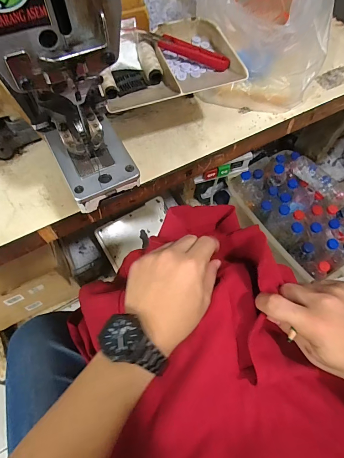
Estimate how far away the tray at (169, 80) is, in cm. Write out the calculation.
Edge pixels: (106, 106), (247, 69)
Actual span ≈ 16.7 cm
Span in pixels = √((247 - 106)² + (106 - 69)²) = 146 px
Focal length ≈ 300 px
Depth = focal length · actual span / span in pixels = 300 · 16.7 / 146 = 34.3 cm
